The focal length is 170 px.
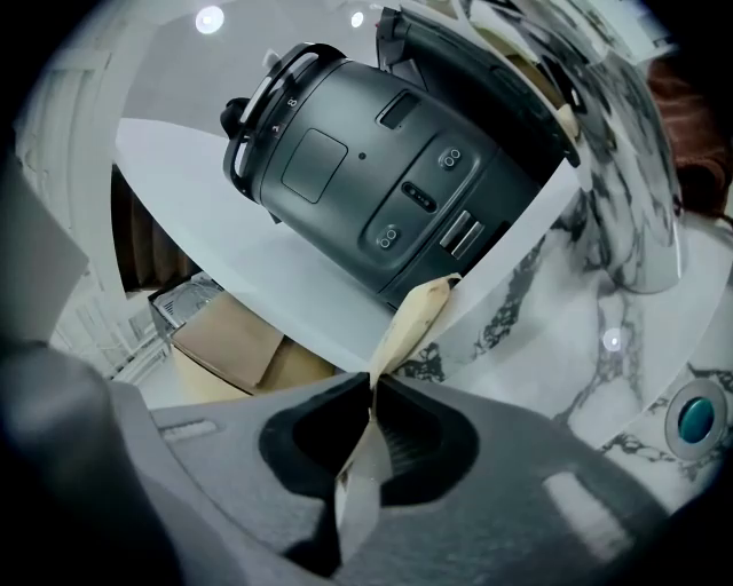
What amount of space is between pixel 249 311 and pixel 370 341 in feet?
1.33

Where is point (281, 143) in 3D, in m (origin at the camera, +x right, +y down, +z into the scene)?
(-0.227, -0.371, 0.333)

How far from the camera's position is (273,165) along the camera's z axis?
361mm

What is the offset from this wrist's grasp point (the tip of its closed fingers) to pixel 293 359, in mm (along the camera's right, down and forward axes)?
(-227, 161, 377)

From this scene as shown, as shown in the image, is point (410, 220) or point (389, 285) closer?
point (410, 220)

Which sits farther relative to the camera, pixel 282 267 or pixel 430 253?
pixel 282 267

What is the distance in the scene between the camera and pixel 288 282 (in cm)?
53.4

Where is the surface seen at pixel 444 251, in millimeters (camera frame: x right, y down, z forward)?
(180, -94, 396)

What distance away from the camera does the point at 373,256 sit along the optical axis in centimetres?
44.0

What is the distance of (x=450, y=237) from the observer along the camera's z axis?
38.0 centimetres

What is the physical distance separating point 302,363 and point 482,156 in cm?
74.2

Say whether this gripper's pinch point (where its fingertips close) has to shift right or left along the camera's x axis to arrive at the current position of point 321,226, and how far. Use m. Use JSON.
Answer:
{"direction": "left", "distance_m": 0.123}

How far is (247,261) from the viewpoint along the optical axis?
47.8 centimetres

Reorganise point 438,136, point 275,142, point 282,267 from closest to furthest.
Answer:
point 438,136 < point 275,142 < point 282,267

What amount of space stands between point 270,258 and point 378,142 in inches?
19.36

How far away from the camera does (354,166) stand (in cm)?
34.5

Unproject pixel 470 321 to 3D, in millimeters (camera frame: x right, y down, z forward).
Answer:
(61, 19, 97)

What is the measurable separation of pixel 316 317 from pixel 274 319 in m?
0.13

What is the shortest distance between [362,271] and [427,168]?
12.28 inches

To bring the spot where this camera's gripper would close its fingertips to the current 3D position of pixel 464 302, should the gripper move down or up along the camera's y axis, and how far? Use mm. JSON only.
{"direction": "up", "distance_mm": 45}

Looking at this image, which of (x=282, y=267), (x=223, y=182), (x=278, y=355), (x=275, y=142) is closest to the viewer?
(x=275, y=142)

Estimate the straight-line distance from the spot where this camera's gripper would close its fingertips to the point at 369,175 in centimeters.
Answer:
39.5

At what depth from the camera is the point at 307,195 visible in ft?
1.27

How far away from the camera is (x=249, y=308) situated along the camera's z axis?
18.46 inches

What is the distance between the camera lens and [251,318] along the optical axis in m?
0.46

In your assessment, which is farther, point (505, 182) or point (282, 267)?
point (282, 267)

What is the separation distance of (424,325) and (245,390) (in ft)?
1.62
